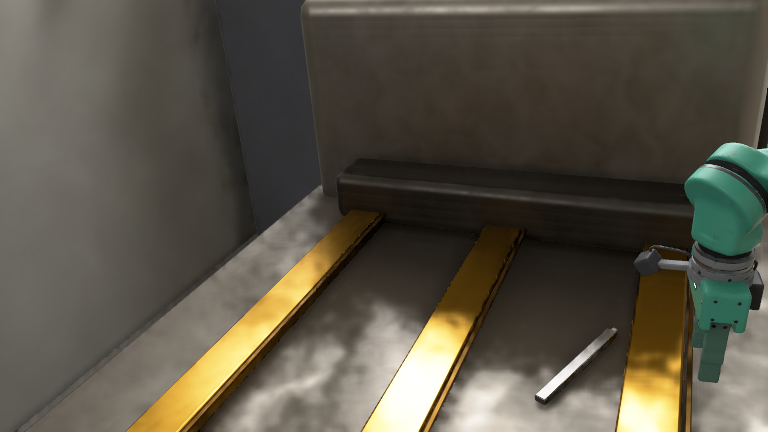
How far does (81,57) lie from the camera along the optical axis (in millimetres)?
2208

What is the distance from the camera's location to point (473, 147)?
1301mm

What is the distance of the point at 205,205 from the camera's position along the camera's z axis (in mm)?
2887

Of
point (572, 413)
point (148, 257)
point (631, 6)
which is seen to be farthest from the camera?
point (148, 257)

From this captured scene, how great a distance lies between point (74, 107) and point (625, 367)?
197.0 centimetres

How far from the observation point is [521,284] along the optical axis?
1.107 meters

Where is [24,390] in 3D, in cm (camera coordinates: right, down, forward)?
(-115.3, 56.0, 214.2)

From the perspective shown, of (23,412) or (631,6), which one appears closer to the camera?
(631,6)

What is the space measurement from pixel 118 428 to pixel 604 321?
27.48 inches

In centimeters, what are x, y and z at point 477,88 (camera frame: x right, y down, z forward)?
(17.4, -23.8, 124.6)

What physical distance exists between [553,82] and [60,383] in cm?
194.7

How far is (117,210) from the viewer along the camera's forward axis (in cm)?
242.5

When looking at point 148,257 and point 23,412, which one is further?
point 148,257

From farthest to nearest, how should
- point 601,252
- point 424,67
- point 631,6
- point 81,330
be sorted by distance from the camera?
1. point 81,330
2. point 424,67
3. point 601,252
4. point 631,6

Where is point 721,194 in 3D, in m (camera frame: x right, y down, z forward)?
(0.352, -0.022, 0.696)

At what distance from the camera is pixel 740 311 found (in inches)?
28.93

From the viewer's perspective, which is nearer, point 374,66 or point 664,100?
point 664,100

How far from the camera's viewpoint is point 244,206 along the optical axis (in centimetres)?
315.6

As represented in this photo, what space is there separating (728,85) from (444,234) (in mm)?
546

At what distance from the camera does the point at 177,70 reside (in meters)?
2.637

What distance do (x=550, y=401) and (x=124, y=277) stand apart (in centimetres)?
202.0

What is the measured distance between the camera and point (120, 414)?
0.896 metres

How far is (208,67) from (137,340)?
197.3 cm
